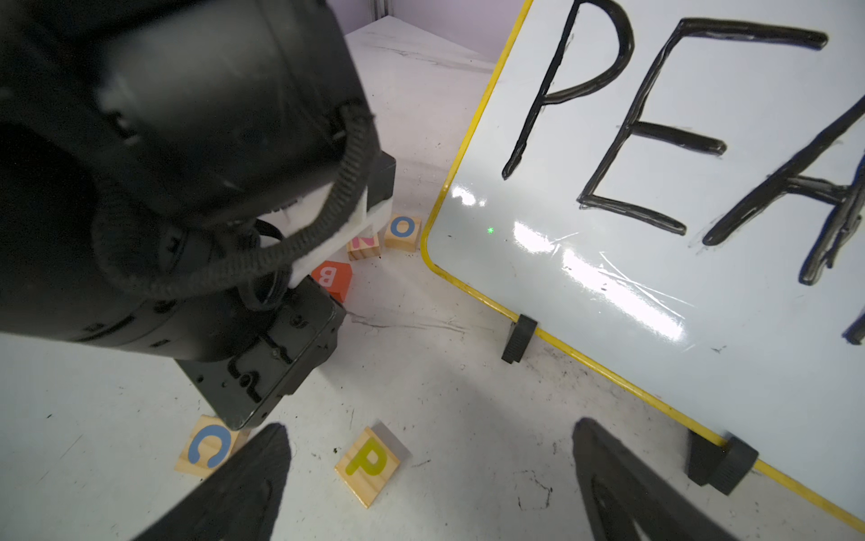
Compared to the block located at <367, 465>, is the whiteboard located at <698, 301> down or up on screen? up
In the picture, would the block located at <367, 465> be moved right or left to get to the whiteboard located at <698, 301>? right
